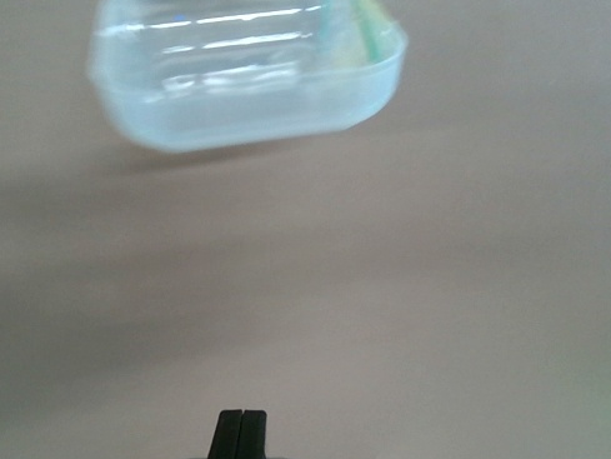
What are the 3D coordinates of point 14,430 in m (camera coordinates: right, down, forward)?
(-0.195, 0.134, 0.303)

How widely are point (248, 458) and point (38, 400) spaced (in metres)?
0.241

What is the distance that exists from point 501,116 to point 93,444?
0.346 metres

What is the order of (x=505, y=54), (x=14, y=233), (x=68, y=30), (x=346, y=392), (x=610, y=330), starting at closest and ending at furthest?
(x=68, y=30)
(x=14, y=233)
(x=505, y=54)
(x=346, y=392)
(x=610, y=330)

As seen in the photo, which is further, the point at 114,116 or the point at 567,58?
the point at 567,58

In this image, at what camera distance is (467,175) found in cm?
31.8

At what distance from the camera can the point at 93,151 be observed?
26.0 cm

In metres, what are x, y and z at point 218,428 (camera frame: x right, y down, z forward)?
(-0.027, 0.061, 0.144)

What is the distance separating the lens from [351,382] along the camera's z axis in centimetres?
35.4

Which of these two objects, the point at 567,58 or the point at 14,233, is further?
the point at 567,58

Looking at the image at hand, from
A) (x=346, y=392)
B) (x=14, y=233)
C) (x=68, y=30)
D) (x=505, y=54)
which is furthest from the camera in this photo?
(x=346, y=392)

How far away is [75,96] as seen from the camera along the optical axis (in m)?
0.249

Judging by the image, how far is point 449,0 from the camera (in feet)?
0.914

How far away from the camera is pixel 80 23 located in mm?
239

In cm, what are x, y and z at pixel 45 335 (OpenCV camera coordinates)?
(-16.2, 6.6, 28.7)

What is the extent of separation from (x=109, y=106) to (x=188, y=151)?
0.155 feet

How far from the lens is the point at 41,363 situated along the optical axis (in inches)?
11.49

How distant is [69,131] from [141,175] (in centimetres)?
4.4

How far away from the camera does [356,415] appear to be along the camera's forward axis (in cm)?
36.5

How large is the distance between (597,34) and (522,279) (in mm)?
162

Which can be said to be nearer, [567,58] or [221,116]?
[221,116]

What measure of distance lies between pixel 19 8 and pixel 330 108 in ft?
0.542

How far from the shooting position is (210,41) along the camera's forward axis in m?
0.255
